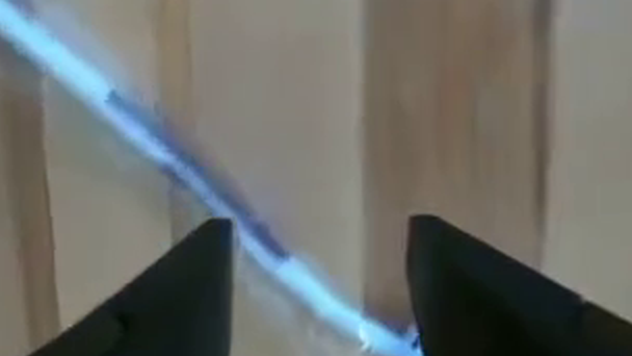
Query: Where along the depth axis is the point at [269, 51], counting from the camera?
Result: roughly 6.2 inches
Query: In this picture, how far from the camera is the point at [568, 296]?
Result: roughly 3.1 inches
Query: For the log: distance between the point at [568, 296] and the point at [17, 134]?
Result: roughly 5.7 inches
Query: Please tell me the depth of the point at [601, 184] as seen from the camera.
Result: roughly 6.0 inches
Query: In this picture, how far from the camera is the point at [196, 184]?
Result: roughly 6.6 inches
